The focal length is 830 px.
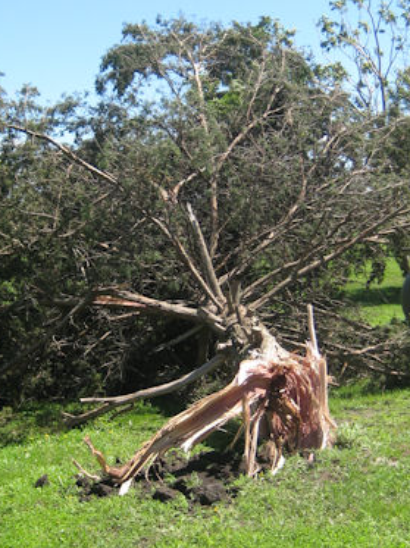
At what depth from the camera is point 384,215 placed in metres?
9.94

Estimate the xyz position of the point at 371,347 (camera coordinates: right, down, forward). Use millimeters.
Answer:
(1884, 835, 9340)

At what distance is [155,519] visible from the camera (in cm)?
540

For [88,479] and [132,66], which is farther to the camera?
[132,66]

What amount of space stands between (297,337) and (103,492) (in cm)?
426

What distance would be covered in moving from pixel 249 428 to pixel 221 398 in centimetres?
32

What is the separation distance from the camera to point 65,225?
9341 millimetres

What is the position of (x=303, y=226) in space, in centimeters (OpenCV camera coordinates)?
(118, -56, 993)

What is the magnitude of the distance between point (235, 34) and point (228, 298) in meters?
3.82

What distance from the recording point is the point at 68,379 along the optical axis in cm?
986

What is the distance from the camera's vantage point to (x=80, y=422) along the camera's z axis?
8323 millimetres

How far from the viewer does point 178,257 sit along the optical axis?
9231 millimetres

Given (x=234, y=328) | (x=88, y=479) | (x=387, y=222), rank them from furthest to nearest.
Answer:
(x=387, y=222)
(x=234, y=328)
(x=88, y=479)

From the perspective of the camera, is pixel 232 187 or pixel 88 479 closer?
pixel 88 479

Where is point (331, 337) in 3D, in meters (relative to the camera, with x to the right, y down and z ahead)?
(1.49, 0.75, 9.72)

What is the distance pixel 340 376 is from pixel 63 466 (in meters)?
3.93

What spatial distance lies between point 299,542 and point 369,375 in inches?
203

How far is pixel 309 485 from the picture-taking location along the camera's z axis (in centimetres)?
575

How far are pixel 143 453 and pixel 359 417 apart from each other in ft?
8.96

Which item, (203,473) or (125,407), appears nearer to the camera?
(203,473)

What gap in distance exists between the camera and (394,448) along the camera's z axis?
655 cm

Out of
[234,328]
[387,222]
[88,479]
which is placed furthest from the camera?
[387,222]

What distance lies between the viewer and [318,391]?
6.74m
